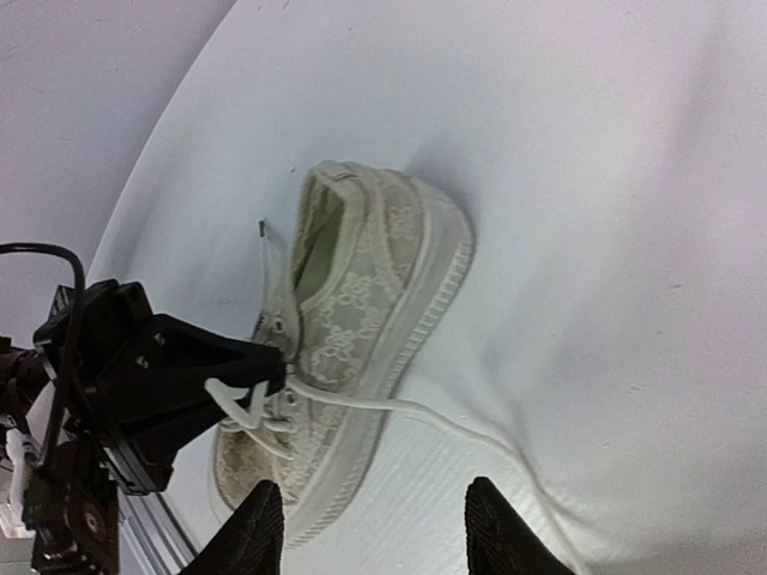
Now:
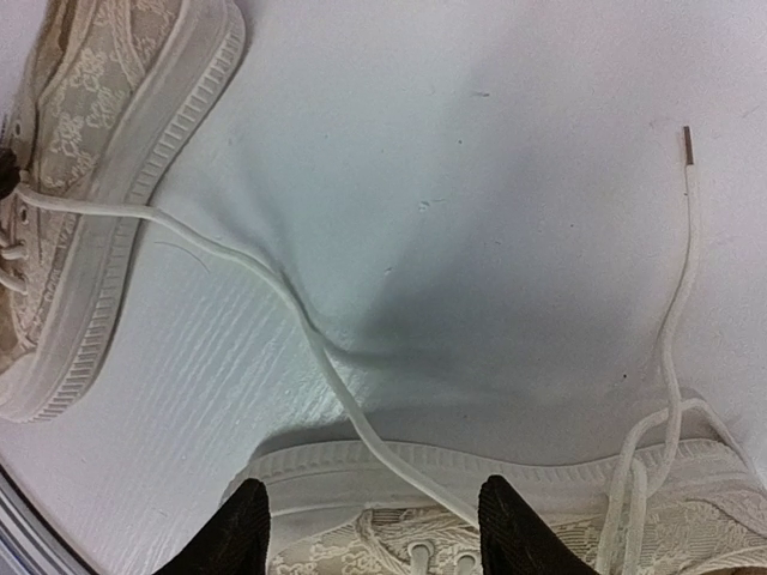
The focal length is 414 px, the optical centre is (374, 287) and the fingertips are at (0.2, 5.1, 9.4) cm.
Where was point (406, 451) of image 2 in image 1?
out of view
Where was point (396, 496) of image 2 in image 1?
out of view
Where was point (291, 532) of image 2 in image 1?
out of view
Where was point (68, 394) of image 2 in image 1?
[314, 533]
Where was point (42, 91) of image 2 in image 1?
[305, 299]
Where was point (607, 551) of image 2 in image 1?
out of view
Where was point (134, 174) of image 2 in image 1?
[389, 365]
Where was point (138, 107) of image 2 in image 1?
[398, 317]
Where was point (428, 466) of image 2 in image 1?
out of view
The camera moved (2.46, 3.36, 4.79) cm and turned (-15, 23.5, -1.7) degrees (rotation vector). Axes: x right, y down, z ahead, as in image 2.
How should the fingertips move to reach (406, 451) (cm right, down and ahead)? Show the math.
Same point in image 1: out of view, so can't triangulate
Depth ~ 15.4 cm
Right of the camera ~ 1.3 cm
Down from the camera ~ 6.4 cm
Offset = (right, down, depth) - fingertips = (1.3, 6.4, 15.4) - (0.2, 5.1, 9.4) = (1.1, 1.3, 6.0) cm
Between the fingers? no
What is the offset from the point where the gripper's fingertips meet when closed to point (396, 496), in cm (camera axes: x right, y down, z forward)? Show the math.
Same point in image 1: out of view, so can't triangulate
Depth ~ 12.5 cm
Right of the camera ~ 0.7 cm
Down from the camera ~ 6.9 cm
Offset = (right, down, depth) - fingertips = (0.7, 6.9, 12.5) - (0.2, 5.1, 9.4) = (0.5, 1.8, 3.1) cm
Between the fingers? no
